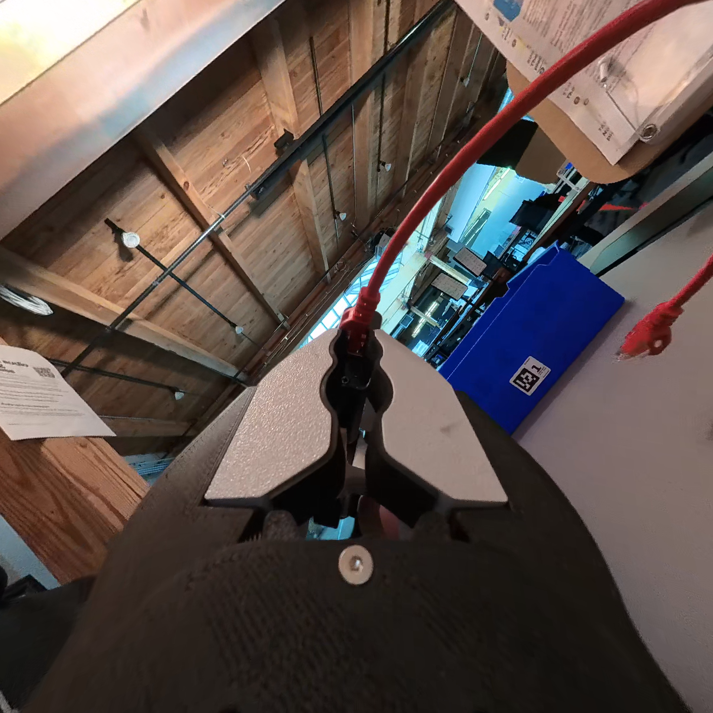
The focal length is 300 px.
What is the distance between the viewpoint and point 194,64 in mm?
1306

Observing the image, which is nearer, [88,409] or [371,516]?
[371,516]

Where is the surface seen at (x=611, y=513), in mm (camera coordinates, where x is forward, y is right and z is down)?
(180, 153, 95)

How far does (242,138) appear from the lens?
2860 mm

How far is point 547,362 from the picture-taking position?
35.9 cm

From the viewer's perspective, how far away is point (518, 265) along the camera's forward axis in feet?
14.912

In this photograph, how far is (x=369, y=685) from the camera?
0.126 ft

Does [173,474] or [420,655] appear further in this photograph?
[173,474]

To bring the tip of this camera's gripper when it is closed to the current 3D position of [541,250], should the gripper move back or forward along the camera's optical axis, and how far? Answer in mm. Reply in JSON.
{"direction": "forward", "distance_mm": 3712}

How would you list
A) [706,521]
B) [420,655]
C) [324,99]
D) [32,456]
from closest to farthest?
1. [420,655]
2. [706,521]
3. [32,456]
4. [324,99]

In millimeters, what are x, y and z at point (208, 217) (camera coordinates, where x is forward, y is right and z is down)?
(2780, -1375, -1293)

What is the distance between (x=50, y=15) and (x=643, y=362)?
227.2cm

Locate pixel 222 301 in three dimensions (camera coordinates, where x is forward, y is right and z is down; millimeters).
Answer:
(4118, -1843, -759)

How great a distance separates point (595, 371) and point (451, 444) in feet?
1.020

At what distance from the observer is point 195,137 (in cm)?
251.3

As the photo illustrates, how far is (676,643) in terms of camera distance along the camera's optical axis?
118mm

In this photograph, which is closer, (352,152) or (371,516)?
(371,516)

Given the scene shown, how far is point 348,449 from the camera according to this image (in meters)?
0.166

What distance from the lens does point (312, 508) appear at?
0.238 feet

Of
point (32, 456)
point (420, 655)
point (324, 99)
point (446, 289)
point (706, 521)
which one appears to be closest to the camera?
point (420, 655)

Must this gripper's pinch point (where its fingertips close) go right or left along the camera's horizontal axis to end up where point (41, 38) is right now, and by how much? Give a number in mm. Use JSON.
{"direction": "left", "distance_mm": 1310}

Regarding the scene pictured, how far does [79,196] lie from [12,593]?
2.636 meters

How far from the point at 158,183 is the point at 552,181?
2939mm

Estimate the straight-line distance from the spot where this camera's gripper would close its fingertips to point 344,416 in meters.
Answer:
0.042

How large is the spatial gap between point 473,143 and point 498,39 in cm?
48.6

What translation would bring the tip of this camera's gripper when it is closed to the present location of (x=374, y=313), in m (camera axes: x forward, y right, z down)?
(-0.017, 0.007, -0.010)

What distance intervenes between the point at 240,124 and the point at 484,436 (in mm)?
3619
